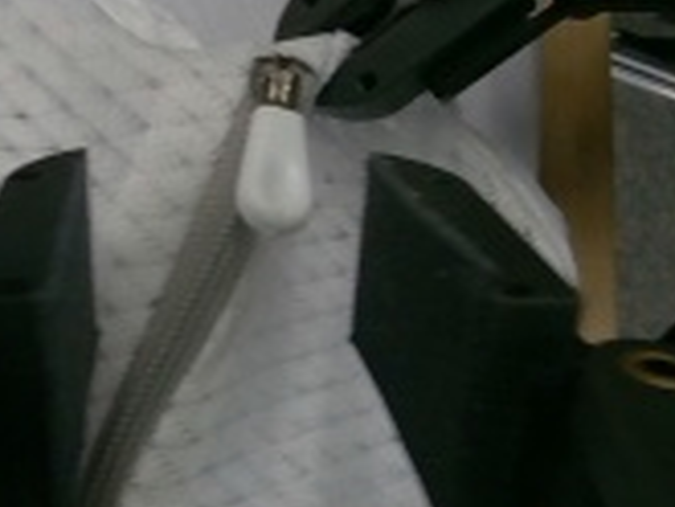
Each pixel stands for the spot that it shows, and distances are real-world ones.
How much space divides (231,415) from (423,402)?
0.061 m

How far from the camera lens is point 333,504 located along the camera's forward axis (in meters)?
0.151

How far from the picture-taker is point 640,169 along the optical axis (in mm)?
1293

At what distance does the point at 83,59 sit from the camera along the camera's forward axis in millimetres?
158

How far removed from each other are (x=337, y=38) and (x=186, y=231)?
4.4 centimetres

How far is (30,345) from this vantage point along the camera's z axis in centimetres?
7.8

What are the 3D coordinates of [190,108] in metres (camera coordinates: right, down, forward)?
(-0.027, -0.026, 0.157)

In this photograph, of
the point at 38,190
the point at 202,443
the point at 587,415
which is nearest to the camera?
the point at 587,415

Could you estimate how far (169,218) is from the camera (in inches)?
5.86

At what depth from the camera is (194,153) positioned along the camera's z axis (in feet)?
0.508

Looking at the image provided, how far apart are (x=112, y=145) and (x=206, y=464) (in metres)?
0.058

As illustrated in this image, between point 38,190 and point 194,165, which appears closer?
point 38,190

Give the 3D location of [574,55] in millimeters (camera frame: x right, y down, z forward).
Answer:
(62, -53, 252)

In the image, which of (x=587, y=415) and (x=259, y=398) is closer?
(x=587, y=415)

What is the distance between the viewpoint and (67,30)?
159 mm

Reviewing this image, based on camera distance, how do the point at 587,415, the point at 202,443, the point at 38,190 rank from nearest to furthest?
1. the point at 587,415
2. the point at 38,190
3. the point at 202,443

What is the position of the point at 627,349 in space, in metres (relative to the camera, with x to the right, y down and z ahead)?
(0.025, 0.008, 0.084)

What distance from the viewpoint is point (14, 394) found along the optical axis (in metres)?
0.079

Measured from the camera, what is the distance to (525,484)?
0.286 feet

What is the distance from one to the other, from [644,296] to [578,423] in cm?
115.6

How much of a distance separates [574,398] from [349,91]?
0.290 feet

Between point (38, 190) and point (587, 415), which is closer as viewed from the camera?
point (587, 415)

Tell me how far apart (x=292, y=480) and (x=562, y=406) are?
0.075m
